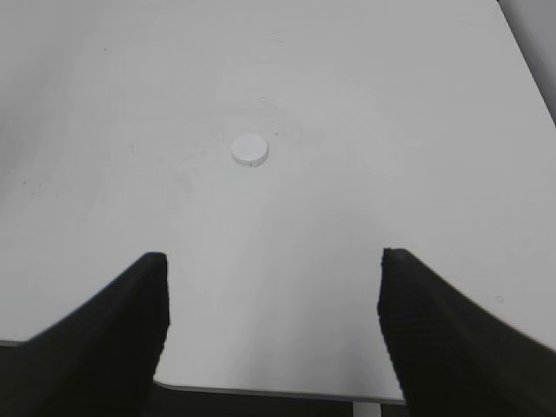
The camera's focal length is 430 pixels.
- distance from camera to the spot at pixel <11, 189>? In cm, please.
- Roughly 42.9 cm.
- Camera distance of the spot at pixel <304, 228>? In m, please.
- Maybe 0.405 m.
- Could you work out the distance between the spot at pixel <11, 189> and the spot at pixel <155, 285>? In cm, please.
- The distance is about 40.1 cm.
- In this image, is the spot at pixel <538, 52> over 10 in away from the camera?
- yes
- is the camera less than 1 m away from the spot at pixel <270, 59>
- yes
